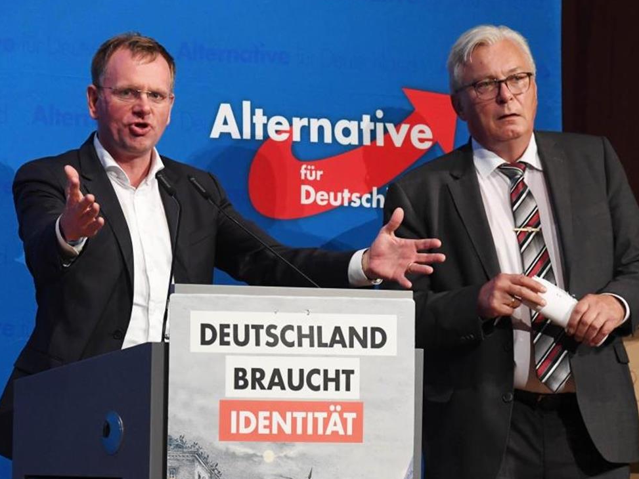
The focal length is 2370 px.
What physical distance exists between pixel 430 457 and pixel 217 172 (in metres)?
1.41

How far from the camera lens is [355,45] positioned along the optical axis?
25.6 feet

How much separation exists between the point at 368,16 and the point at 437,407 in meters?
1.86

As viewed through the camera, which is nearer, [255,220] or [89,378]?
[89,378]

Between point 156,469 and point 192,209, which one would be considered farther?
point 192,209

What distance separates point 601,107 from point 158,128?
2.08 meters

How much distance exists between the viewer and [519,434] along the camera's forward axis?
20.6 ft

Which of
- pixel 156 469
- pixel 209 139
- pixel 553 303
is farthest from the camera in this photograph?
pixel 209 139

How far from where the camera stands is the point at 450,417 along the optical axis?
251 inches

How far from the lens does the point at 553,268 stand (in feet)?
21.7

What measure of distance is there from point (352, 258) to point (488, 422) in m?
0.59

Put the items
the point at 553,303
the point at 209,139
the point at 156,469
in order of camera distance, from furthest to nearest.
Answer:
the point at 209,139 → the point at 553,303 → the point at 156,469

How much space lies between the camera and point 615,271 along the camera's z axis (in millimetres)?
6687

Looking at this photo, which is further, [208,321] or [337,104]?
[337,104]

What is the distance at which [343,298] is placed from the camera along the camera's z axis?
12.4ft

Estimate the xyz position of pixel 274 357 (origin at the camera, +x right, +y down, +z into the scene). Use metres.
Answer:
(-0.07, 0.19, 3.72)

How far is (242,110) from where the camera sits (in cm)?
752

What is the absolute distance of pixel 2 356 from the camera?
273 inches

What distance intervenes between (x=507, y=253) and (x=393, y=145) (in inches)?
46.3

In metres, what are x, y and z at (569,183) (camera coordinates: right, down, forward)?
(0.72, -0.16, 6.86)

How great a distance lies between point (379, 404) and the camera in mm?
3759

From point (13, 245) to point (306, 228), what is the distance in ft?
3.37

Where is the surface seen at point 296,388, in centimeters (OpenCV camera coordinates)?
(-4, 23, 373)
